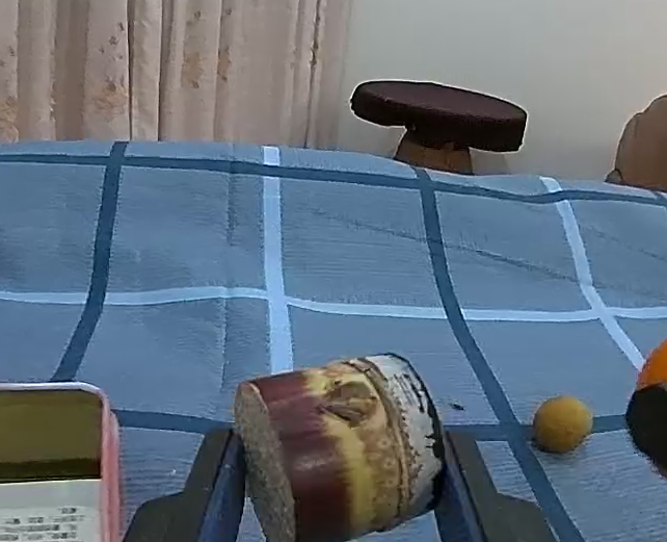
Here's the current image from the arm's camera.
[request] Find out if the dark stool is farther than 500 centimeters from the camera
Not visible? Then just say "can't see it".
[reply] no
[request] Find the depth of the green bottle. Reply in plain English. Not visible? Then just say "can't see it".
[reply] can't see it
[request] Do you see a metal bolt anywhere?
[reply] no
[request] Range to the small brown-yellow fruit? Reply in plain English. Not visible? Then just say "can't see it".
[reply] Approximately 26.6 centimeters.
